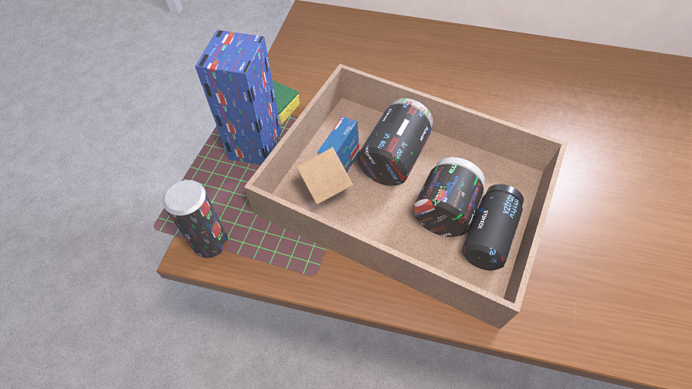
camera to the box at (324, 176) longer than camera to point (144, 109)? Answer yes or no. Answer: No.
farther from camera: the jar at (449, 197) or point (102, 112)? Answer: Point (102, 112).
whats closer to the camera point (87, 176) or point (479, 139) Answer: Point (479, 139).
How far away from the viewer does point (378, 104) sit? Answer: 776 mm.
